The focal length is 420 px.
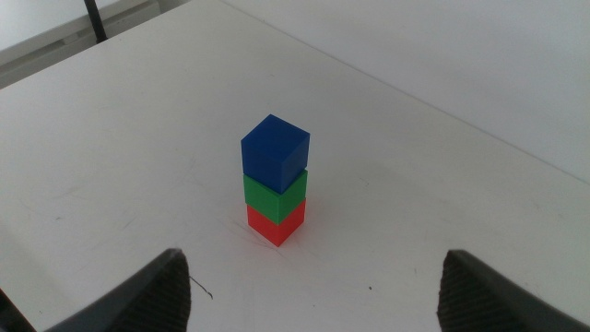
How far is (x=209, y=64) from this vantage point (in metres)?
0.74

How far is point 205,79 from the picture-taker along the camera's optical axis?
0.71m

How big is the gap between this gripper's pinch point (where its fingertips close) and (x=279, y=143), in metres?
0.30

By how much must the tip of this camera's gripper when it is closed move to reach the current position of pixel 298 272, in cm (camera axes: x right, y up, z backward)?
(0.3, -8.9, -36.5)

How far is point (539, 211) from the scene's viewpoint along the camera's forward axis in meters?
0.57

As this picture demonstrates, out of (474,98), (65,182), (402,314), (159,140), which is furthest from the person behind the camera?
(474,98)

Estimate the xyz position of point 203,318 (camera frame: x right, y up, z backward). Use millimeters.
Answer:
(-91, -159, -442)

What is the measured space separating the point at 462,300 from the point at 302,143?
315 millimetres

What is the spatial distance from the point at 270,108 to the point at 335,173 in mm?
164

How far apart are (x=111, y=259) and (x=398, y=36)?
1.745 feet

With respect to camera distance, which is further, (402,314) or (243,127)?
(243,127)

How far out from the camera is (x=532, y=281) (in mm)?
495

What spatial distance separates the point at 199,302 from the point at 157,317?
38.4 cm

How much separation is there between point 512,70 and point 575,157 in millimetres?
157

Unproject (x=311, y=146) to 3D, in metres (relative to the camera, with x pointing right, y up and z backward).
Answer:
(0.033, 0.033, -0.622)

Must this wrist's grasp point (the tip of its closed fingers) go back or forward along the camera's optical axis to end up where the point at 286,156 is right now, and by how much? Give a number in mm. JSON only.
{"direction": "forward", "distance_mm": 281}

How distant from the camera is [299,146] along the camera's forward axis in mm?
411

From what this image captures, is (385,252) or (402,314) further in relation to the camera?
(385,252)

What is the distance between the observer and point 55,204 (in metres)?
0.53

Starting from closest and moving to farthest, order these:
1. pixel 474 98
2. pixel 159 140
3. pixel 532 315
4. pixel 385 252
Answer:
pixel 532 315
pixel 385 252
pixel 159 140
pixel 474 98

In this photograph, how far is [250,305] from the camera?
1.489ft

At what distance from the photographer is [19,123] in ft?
2.01

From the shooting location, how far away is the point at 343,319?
1.479 feet

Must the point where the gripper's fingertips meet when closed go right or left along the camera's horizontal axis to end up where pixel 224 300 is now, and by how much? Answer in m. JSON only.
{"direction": "left", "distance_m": 0.078}

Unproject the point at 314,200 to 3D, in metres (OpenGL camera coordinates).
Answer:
(0.034, -0.043, -0.555)

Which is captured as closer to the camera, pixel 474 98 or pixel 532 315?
pixel 532 315

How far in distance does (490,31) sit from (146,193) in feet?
1.69
